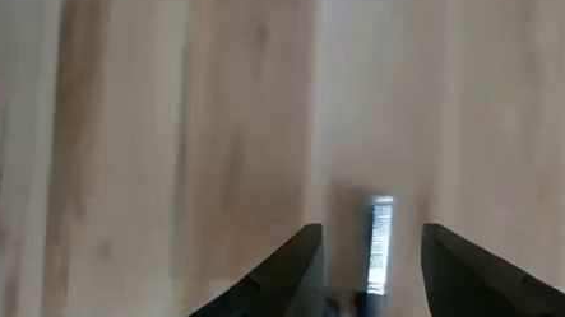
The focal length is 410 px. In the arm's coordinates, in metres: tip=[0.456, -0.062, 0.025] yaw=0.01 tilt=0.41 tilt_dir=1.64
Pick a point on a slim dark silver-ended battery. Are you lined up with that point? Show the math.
Slim dark silver-ended battery: pixel (373, 257)
Where the gripper would land: (373, 231)
Offset right in the image ~ 0.000 m
Offset up in the image ~ -0.008 m
Image right, in the arm's axes = (cos(yaw), sin(yaw)) = (cos(0.01), sin(0.01)) = (1.000, 0.010)
Image up, in the arm's axes = (-sin(yaw), cos(yaw)) = (-0.010, 1.000)
Move = offset right * image right + offset up * image up = 0.000 * (1.000, 0.010) + (-0.008) * (-0.010, 1.000) = (0.000, -0.008) m
New position = tip + move = (0.456, -0.062) + (0.000, -0.008) = (0.456, -0.070) m
Length of the move = sqrt(0.000**2 + (-0.008)**2) = 0.008 m
Lined up (within 0.02 m)? 0.008 < 0.02, so yes
